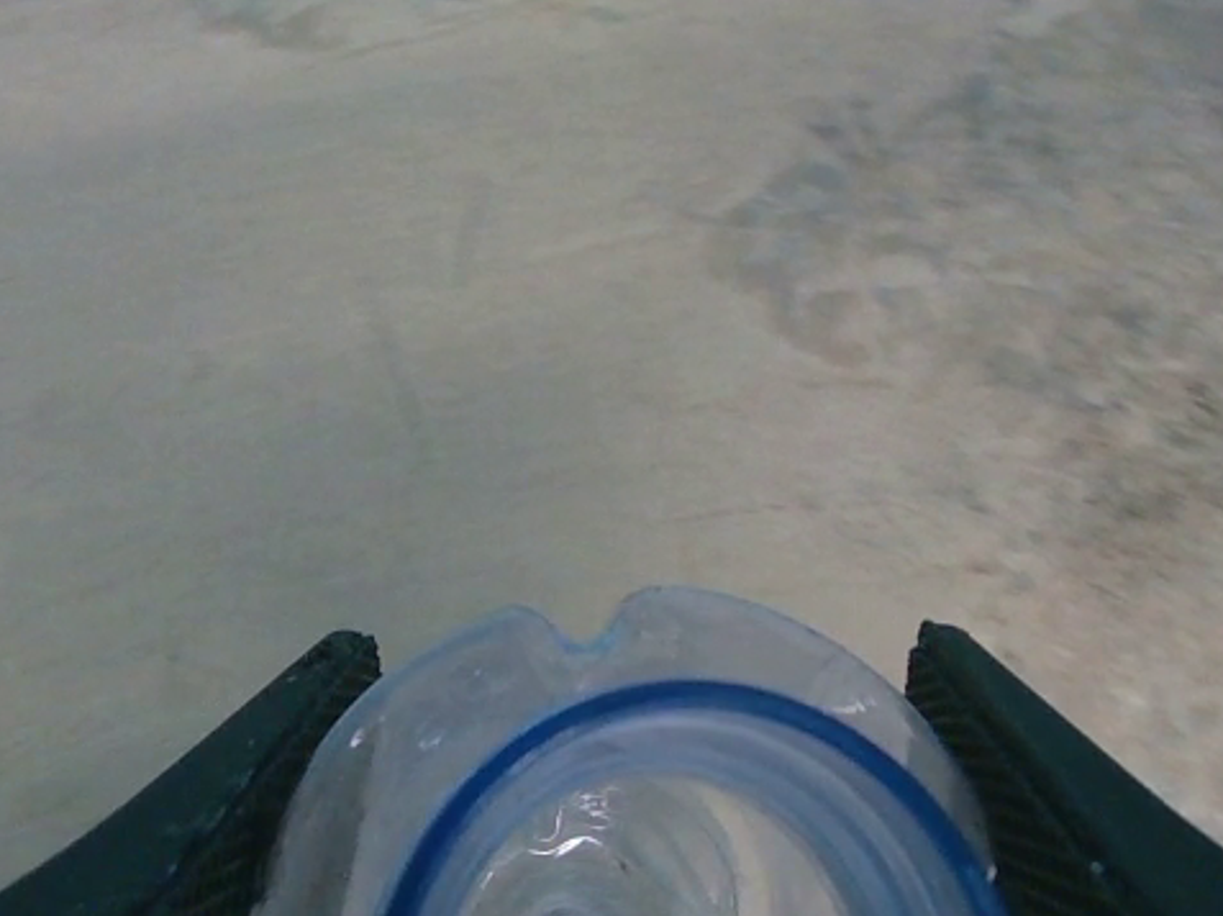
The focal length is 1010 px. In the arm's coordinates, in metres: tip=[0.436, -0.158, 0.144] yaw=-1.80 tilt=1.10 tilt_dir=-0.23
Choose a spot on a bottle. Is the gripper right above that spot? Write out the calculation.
Bottle: at (670, 801)
Going straight down, the gripper lands at: (641, 685)
Error right in the picture ≈ 0.002 m
Error up in the picture ≈ -0.011 m
Picture right, in the arm's axes = (cos(yaw), sin(yaw)) = (cos(-1.80), sin(-1.80)) = (-0.227, -0.974)
Picture up, in the arm's axes = (-sin(yaw), cos(yaw)) = (0.974, -0.227)
Move = error right · picture right + error up · picture up = 0.002 · (-0.227, -0.974) + (-0.011) · (0.974, -0.227) = (-0.011, 0.001) m
Goal = tip + move = (0.436, -0.158) + (-0.011, 0.001) = (0.425, -0.157) m
Length of the move = √((-0.011)² + 0.001²) = 0.011 m
Lined up (within 0.02 m)? 0.011 < 0.02, so yes
